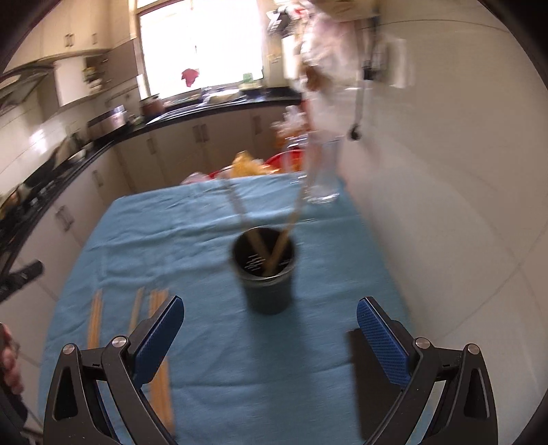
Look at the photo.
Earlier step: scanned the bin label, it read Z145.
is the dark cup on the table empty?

No, it has wooden sticks in it.

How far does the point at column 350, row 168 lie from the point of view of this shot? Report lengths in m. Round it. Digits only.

0.69

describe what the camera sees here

A two-fingered gripper is over a blue-covered table in a kitchen, with a dark cup holding wooden sticks, more sticks lying on the left, and a clear pitcher near the back.

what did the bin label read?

Z145

